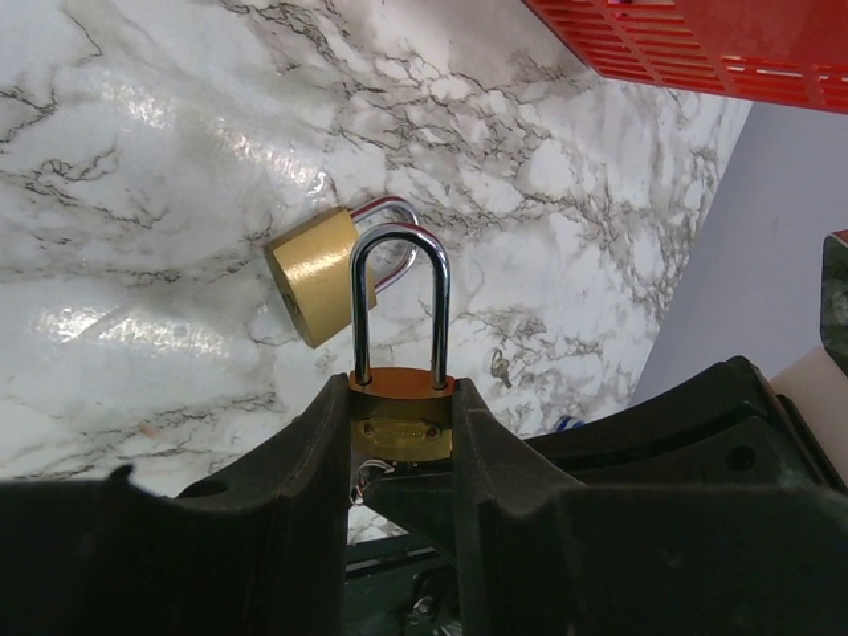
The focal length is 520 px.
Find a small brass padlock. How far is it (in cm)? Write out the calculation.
Pixel: (399, 404)
Edges: (401, 223), (401, 460)
Size in the image = 460 - 223 = 237 px
Physical size ≈ 6.1 cm
Depth = focal length * physical size / size in the image = 520 * 6.1 / 237 = 13.4 cm
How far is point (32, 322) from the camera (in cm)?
21.2
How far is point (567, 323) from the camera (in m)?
0.53
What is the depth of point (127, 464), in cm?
25.8
